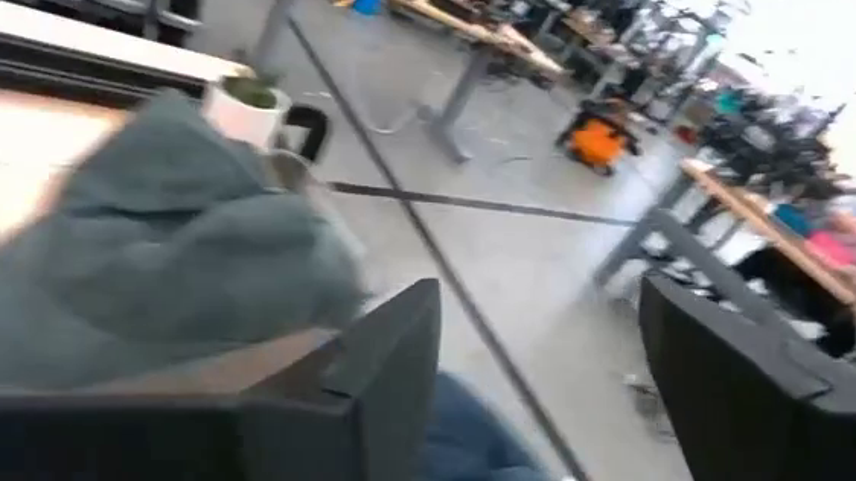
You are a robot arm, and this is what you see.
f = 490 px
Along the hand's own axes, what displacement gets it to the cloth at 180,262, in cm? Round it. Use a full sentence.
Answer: Shift 18 centimeters to the left, 6 centimeters down and 14 centimeters forward.
